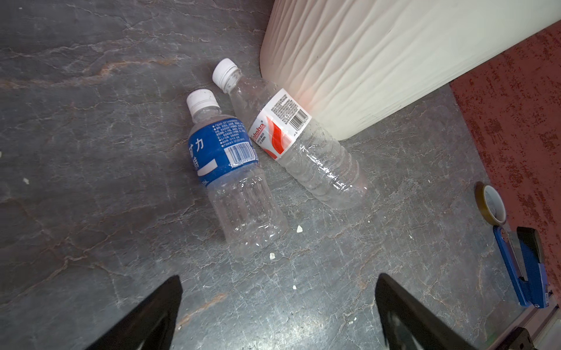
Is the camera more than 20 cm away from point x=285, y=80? yes
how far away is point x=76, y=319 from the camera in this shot about 15.6 cm
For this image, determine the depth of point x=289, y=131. about 22.1 cm
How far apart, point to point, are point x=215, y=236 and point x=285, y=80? about 19.8 cm
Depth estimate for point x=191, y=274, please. about 19.6 cm
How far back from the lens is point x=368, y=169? about 34.3 cm
